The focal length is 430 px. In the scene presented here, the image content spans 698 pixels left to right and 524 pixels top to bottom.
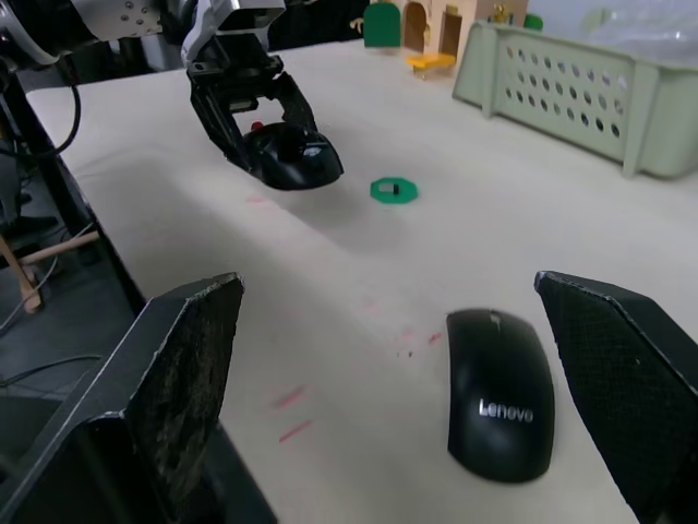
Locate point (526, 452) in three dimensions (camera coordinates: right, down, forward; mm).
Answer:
(87, 94, 201)

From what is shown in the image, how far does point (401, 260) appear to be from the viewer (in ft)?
1.093

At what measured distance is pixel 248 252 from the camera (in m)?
0.341

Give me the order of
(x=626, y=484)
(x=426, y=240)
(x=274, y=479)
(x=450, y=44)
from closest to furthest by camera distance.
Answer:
(x=626, y=484), (x=274, y=479), (x=426, y=240), (x=450, y=44)

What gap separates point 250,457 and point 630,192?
42.1 cm

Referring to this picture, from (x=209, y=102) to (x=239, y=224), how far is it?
0.104 m

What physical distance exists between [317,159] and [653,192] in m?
0.339

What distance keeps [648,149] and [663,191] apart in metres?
0.045

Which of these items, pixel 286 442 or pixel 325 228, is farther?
pixel 325 228

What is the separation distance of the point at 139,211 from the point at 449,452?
34.0cm

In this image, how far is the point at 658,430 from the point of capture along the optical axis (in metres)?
0.063

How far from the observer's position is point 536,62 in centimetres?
48.8

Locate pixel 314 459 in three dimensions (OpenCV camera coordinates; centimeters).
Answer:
(-1.6, 10.2, 21.2)

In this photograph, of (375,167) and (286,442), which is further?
(375,167)

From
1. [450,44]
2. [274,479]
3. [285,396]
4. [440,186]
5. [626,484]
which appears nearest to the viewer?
[626,484]

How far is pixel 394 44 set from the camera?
31.48 inches

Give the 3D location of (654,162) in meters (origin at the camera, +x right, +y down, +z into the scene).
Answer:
(0.311, -0.096, 0.417)

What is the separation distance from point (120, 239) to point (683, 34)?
0.681 meters

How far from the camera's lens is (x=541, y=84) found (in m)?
0.490

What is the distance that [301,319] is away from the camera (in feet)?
0.936

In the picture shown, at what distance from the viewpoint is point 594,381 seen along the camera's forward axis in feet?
0.259

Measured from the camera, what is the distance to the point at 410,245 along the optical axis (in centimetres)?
35.0

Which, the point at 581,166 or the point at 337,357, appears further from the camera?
the point at 581,166
